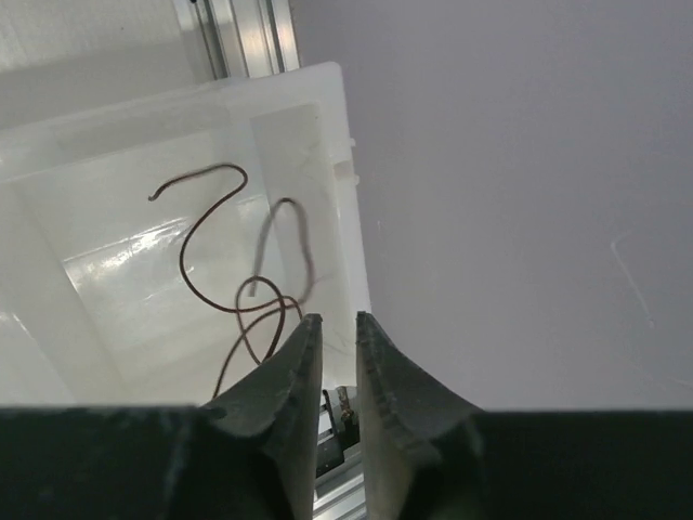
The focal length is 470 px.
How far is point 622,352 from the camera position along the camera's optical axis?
0.460ft

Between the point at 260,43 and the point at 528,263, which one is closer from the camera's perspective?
the point at 528,263

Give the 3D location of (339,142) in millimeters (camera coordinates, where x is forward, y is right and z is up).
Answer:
(160, -2, 40)

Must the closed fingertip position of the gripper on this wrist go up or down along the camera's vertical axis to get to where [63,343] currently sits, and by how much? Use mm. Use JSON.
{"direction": "down", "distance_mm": 20}

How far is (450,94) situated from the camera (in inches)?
6.60

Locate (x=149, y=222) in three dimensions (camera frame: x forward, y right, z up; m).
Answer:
(0.211, -0.089, 0.017)

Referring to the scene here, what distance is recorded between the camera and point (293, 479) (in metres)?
0.063

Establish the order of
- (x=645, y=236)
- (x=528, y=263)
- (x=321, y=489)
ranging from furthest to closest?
(x=321, y=489) → (x=528, y=263) → (x=645, y=236)

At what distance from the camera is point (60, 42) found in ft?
0.560

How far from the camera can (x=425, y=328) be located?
0.247m

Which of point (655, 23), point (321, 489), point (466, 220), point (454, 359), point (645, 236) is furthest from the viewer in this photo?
point (321, 489)

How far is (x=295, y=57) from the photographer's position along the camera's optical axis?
22.2cm

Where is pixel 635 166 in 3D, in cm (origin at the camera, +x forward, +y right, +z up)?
(11.6, 7.1, 2.3)

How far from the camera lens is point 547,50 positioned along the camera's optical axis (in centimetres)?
12.5

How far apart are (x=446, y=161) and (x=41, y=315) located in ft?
0.615

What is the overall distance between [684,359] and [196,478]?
0.133 metres

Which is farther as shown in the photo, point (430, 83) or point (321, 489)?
point (321, 489)

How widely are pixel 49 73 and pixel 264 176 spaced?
0.306 ft

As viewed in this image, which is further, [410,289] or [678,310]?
[410,289]

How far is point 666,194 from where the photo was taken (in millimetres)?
111

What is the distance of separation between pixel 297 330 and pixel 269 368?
0.028m

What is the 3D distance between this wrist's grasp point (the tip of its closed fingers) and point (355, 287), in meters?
0.045

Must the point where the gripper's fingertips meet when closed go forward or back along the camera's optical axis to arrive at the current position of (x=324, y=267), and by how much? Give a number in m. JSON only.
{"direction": "forward", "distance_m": 0.045}

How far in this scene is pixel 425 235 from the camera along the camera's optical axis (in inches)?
8.50

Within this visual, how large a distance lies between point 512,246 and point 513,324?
33mm

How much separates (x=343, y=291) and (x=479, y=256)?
5.6 centimetres

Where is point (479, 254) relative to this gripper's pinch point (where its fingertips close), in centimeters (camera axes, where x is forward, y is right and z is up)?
(3.6, 5.5, 2.2)
